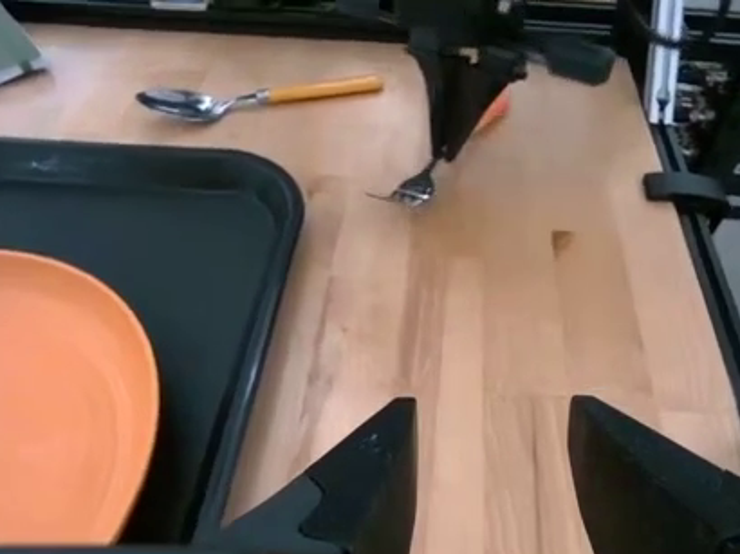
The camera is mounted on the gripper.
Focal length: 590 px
1. What's the offset between my fingertips and the orange handle seen at <361, 83>, per axis of my own frame?
A. right 7.7 cm, up 8.2 cm, forward 42.1 cm B. left 7.7 cm, down 8.2 cm, forward 42.1 cm C. right 7.7 cm, down 8.2 cm, forward 42.1 cm D. left 7.7 cm, up 8.2 cm, forward 42.1 cm
D
2. What left-right and up-down translation of the end effector aligns it with the fork, leaving depth alone?
A. left 3.0 cm, up 0.8 cm B. right 3.0 cm, up 0.8 cm
A
3. Sideways move to line up with the black tray seen at <174, 219>, please.
A. right 18.5 cm B. left 18.5 cm
B
